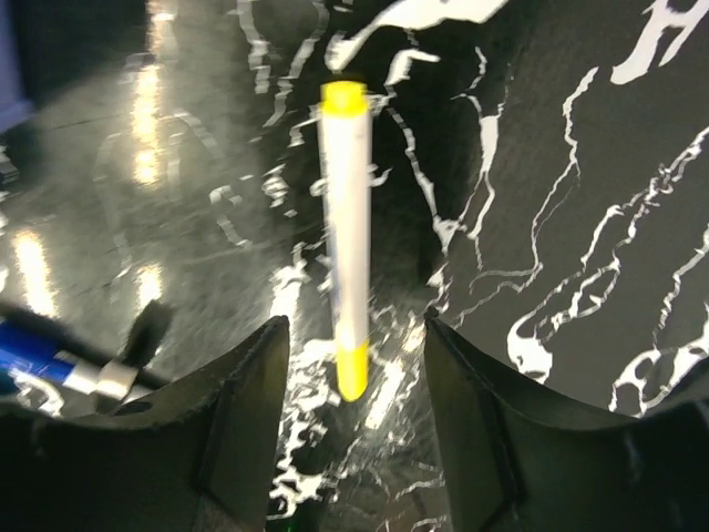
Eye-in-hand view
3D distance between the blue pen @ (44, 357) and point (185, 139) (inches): 4.8
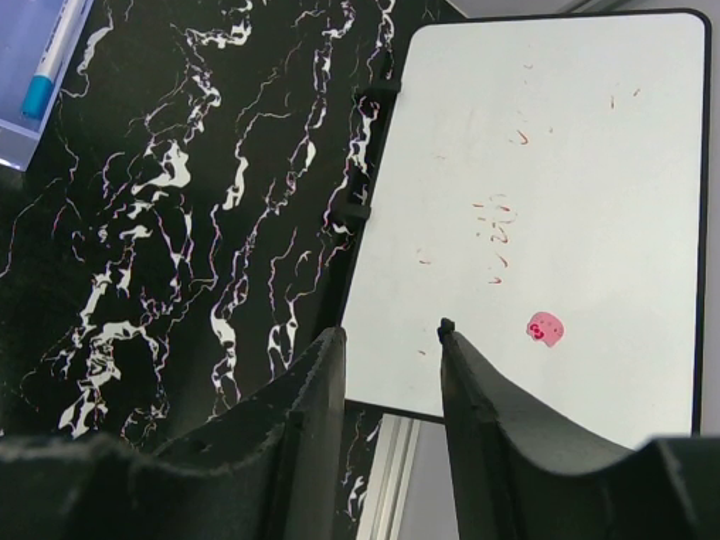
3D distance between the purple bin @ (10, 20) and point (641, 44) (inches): 20.8
